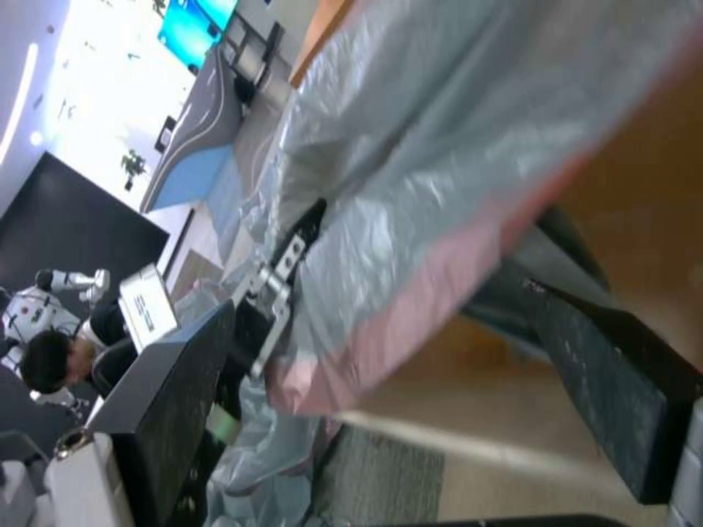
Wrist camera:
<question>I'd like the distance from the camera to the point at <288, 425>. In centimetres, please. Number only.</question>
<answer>71.1</answer>
